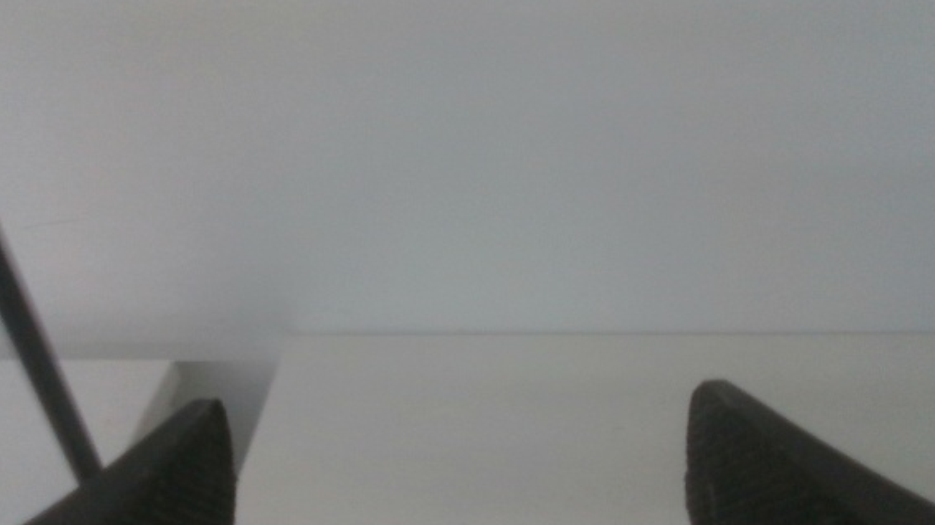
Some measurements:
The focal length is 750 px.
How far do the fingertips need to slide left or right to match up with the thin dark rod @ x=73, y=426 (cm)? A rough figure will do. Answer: 23cm to the left to line up with the thin dark rod @ x=73, y=426.
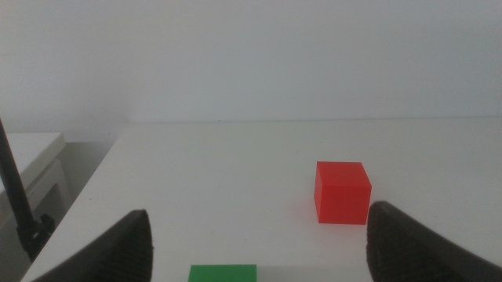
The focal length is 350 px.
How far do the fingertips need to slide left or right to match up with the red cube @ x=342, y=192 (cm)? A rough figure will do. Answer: 9cm to the right to line up with the red cube @ x=342, y=192.
